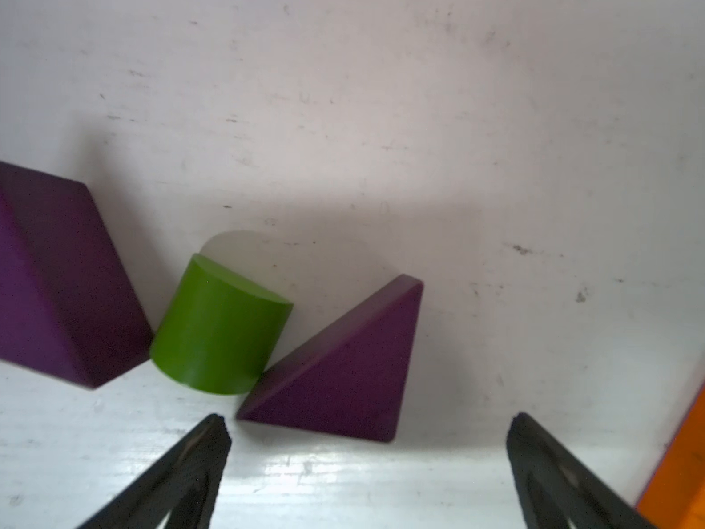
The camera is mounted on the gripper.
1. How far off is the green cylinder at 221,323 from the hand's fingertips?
The fingertips are 5.5 cm from the green cylinder at 221,323.
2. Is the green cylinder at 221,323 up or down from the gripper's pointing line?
In the gripper's own frame, pointing straight at the green cylinder at 221,323 requires the gripper to move up.
